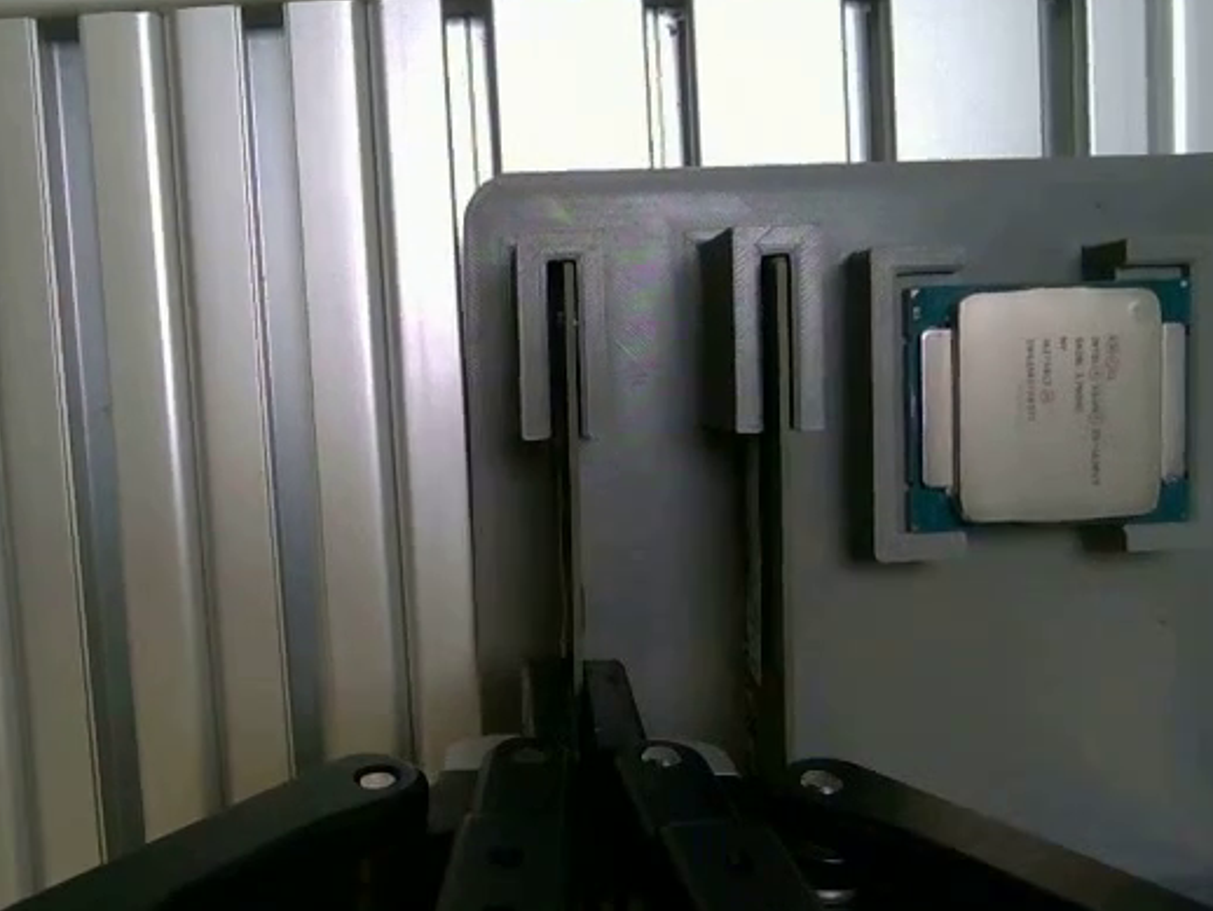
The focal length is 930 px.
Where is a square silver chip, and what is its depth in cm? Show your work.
Position in the image: (1059, 366)
Edges: (1059, 289), (1059, 521)
Size in the image = 521 - 289 = 232 px
True size ≈ 4.1 cm
Depth = focal length · true size / size in the image = 930 · 4.1 / 232 = 16.4 cm
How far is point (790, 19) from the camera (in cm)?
17.9
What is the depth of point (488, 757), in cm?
11.1
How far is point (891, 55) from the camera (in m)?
0.180
